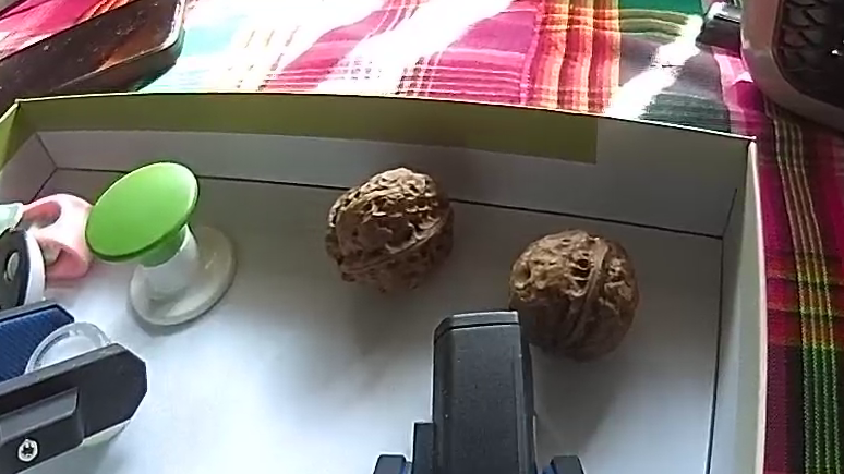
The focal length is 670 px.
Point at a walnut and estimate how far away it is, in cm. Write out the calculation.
Location: (575, 292)
Opposite edges: (509, 273), (635, 312)
Size in pixels = sqrt((635 - 509)^2 + (312 - 273)^2) = 132 px
True size: about 2.8 cm
Distance = focal length * true size / size in pixels = 670 * 2.8 / 132 = 14.2 cm
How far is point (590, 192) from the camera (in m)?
0.17
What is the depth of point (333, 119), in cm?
17.2
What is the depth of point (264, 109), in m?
0.17
